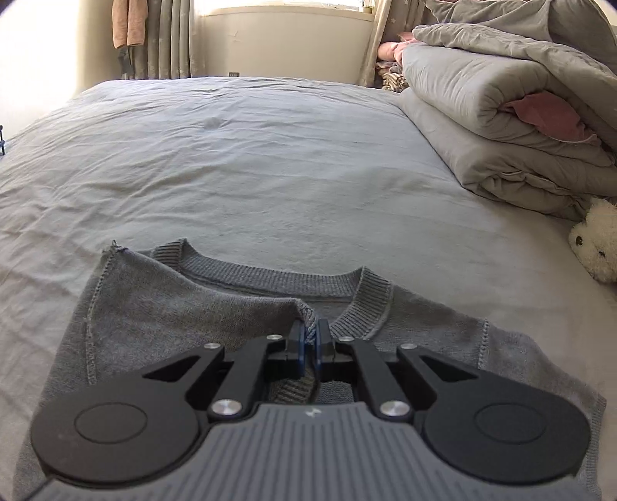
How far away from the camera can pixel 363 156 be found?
1.425ft

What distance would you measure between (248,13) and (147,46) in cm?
85.1

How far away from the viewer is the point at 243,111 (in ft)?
1.914

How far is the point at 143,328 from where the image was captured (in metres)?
0.173

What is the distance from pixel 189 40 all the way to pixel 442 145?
2127mm

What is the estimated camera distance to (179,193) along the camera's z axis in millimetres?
313

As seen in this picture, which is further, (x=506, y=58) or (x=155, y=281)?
(x=506, y=58)

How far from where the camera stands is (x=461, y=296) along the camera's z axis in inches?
9.07

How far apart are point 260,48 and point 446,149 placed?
1.951 metres

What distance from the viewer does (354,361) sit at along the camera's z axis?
0.086 m

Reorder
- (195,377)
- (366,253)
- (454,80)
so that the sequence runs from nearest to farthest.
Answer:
(195,377) < (366,253) < (454,80)

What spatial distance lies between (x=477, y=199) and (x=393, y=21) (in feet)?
6.096

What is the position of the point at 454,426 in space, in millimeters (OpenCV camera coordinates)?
(30, 35, 46)

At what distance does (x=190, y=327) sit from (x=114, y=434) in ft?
0.480

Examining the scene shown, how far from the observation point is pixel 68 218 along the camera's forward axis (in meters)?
0.258

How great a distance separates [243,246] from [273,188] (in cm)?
11.1

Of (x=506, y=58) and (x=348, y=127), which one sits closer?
(x=506, y=58)

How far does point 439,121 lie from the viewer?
1.641ft

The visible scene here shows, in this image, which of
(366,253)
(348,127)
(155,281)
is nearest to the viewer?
(155,281)

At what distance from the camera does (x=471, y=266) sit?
0.860ft

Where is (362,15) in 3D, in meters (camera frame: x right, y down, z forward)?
(0.369, -1.725, 1.499)

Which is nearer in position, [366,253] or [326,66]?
[366,253]

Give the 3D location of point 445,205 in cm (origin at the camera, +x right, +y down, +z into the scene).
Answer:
(17.8, -6.7, 34.6)
